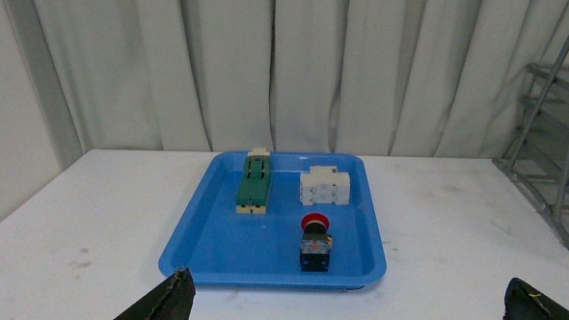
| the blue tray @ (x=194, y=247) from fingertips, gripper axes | 16 centimetres to the left; 24 centimetres down; 32 centimetres forward |
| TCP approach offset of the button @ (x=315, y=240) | 30 centimetres |
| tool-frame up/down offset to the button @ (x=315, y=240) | 22 centimetres down |
